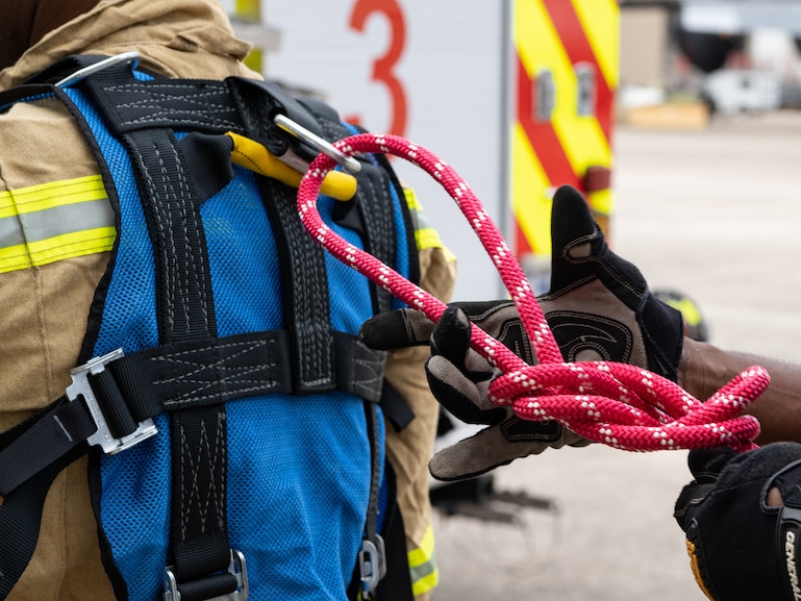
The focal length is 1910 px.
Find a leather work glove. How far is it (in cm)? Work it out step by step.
Position in the image: (577, 326)
Opposite edges: (440, 400), (641, 273)
Size in pixels = √((641 - 440)² + (400 - 273)²) = 238 px
Actual size ≈ 15.7 cm
Distance = focal length · actual size / size in pixels = 1910 · 15.7 / 238 = 126.0 cm
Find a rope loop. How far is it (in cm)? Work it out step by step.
Position in the image: (552, 379)
Opposite edges: (306, 173), (749, 448)
Size in pixels = √((749 - 306)² + (448 - 173)²) = 521 px
Actual size ≈ 31.6 cm
Distance = focal length · actual size / size in pixels = 1910 · 31.6 / 521 = 115.8 cm
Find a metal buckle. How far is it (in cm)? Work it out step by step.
Position in the image: (97, 411)
Opposite edges: (82, 366), (126, 448)
Size in pixels = √((126 - 82)² + (448 - 366)²) = 93 px
Actual size ≈ 5.7 cm
Distance = focal length · actual size / size in pixels = 1910 · 5.7 / 93 = 117.1 cm
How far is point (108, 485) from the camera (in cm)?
117.8
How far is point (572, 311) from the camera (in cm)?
128.8
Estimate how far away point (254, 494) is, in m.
1.22
